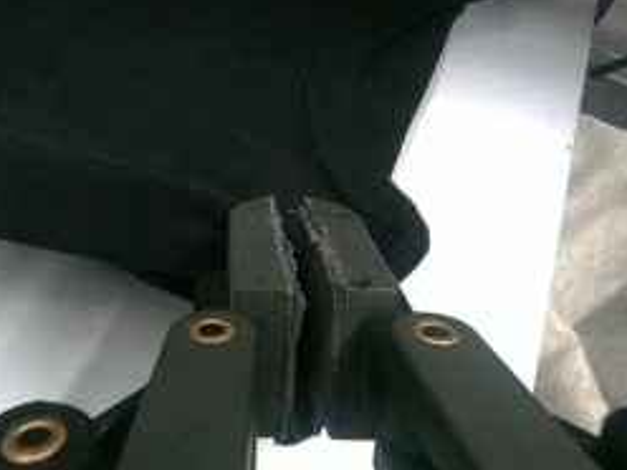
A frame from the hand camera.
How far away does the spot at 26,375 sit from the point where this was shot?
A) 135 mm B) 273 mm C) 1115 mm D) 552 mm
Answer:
A
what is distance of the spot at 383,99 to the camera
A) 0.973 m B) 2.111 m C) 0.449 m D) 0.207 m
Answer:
D
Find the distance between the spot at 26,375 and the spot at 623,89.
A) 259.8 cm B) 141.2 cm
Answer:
B
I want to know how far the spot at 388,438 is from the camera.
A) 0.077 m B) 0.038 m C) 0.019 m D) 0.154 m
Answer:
A
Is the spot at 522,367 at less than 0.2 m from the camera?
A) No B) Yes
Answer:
B
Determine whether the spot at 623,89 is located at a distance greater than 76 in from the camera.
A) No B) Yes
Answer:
A
